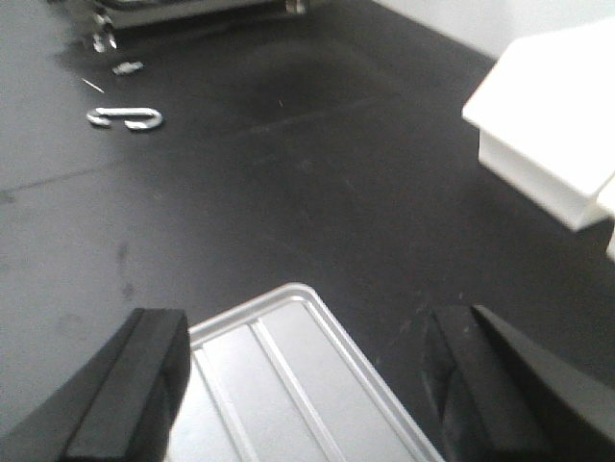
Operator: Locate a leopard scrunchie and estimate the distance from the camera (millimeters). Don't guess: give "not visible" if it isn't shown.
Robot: not visible
Operator: Point to a small metal hook. Don't guess: give "not visible" if it isn't shown.
Robot: (126,117)
Operator: How far into the scene is pixel (277,134), counting from the camera? I need it in millimeters.
Robot: 602 mm.
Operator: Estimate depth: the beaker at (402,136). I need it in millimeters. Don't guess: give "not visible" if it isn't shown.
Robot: not visible
